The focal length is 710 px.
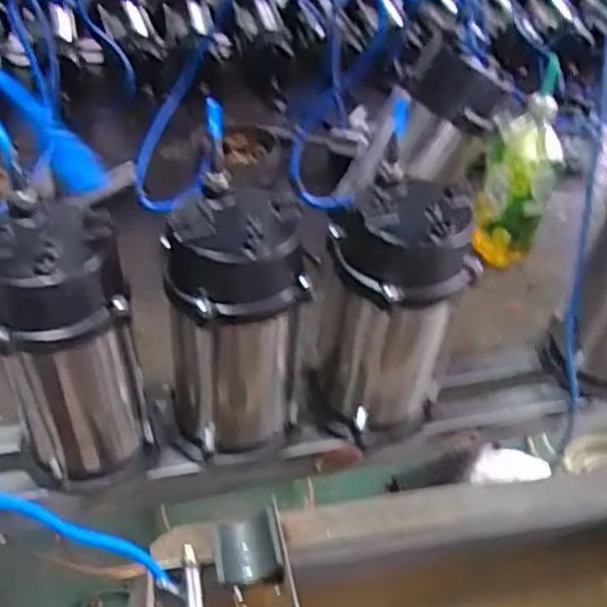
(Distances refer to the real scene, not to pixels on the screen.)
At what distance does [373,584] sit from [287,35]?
3.189 ft

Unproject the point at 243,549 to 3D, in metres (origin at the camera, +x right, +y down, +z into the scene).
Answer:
(-0.057, 0.232, 0.640)

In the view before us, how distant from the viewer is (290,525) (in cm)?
66.3

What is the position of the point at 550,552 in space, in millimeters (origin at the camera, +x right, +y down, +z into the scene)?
(271, 274, 746)

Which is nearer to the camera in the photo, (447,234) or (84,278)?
(84,278)

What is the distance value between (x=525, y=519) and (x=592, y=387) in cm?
18.9

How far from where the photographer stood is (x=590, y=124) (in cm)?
131.4

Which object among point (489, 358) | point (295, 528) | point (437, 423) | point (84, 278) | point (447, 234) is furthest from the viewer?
point (489, 358)

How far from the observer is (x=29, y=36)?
127.3 centimetres

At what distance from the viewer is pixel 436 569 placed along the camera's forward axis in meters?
0.741

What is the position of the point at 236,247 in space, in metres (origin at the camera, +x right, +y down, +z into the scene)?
(-0.053, -0.042, 0.562)

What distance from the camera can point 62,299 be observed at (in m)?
0.541

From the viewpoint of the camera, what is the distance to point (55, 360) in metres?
0.562

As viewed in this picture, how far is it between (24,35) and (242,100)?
38.2cm

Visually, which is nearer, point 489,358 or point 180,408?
point 180,408

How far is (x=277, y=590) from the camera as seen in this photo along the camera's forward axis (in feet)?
1.970

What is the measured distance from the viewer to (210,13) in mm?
1410

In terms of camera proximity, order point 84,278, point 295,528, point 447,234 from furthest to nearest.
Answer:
point 295,528
point 447,234
point 84,278

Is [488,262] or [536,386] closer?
[536,386]

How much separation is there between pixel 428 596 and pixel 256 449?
10.45 inches

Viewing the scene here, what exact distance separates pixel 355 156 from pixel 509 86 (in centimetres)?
37.1

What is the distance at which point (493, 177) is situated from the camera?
965 millimetres

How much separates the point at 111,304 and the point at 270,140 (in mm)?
644
